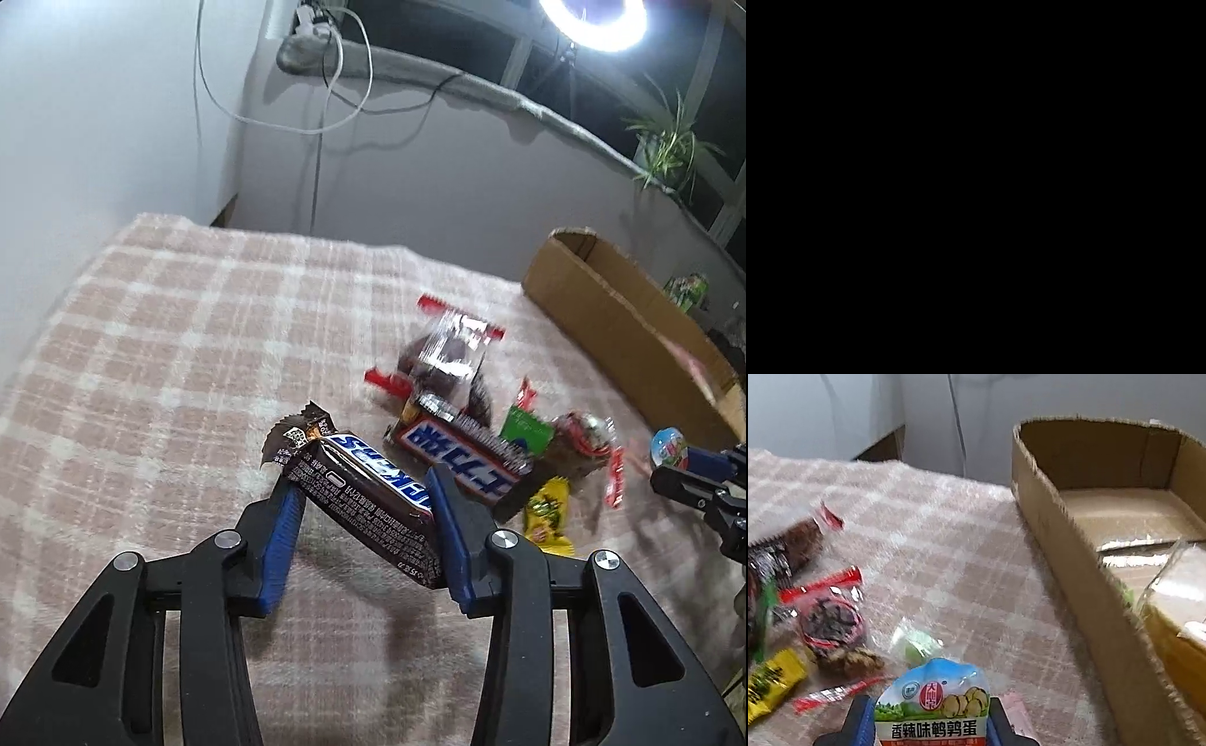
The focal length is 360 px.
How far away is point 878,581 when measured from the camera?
0.213 m

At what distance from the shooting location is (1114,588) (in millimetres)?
124

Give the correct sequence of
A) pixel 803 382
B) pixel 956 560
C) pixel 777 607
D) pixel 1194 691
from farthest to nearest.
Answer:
pixel 803 382 > pixel 956 560 > pixel 777 607 > pixel 1194 691

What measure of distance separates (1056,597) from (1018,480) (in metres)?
0.087

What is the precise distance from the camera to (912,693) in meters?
0.109

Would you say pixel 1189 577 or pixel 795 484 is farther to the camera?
pixel 795 484

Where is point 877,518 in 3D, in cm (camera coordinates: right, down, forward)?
(-7.3, -3.2, 25.9)

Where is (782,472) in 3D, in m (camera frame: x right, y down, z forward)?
(-0.198, -0.100, 0.329)

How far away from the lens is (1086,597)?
6.31 inches

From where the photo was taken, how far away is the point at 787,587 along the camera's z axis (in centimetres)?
19.0

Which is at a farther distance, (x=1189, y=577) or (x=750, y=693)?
(x=1189, y=577)

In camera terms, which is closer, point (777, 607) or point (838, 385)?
point (777, 607)

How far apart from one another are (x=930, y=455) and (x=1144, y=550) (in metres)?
0.630

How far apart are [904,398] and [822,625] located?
0.674 m

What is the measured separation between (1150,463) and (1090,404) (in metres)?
0.342

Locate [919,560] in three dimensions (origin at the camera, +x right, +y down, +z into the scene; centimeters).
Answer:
(-3.6, 0.0, 22.6)

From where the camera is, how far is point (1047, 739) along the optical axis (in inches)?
5.63

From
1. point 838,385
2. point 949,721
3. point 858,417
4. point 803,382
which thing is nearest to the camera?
point 949,721

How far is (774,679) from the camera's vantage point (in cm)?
15.1

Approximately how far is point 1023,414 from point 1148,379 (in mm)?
244

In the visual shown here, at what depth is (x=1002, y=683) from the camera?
16.4 centimetres

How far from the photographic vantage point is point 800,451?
0.501 meters

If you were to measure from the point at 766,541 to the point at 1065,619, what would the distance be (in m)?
0.181
